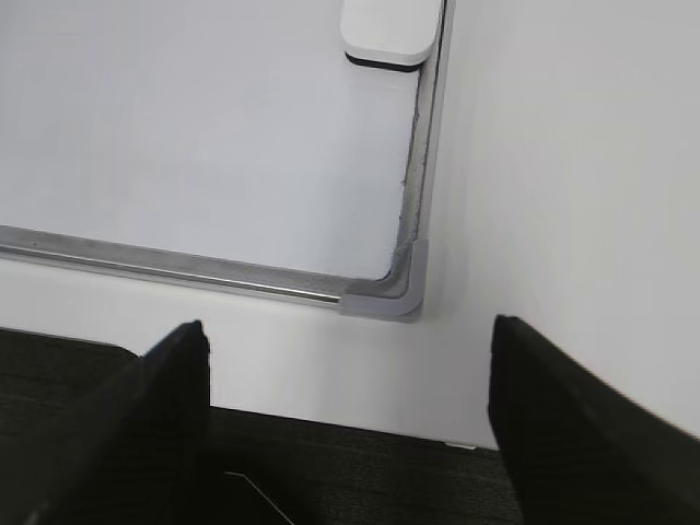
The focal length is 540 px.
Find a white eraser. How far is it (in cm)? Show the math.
Location: (385, 32)
Edges: (341, 34), (435, 34)
Size in pixels = 435 − 341 = 94 px
Physical size ≈ 6.2 cm
Depth = focal length × physical size ÷ size in pixels = 540 × 6.2 ÷ 94 = 35.6 cm
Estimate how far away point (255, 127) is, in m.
0.34
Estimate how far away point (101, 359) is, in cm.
31.1
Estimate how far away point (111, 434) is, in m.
0.08
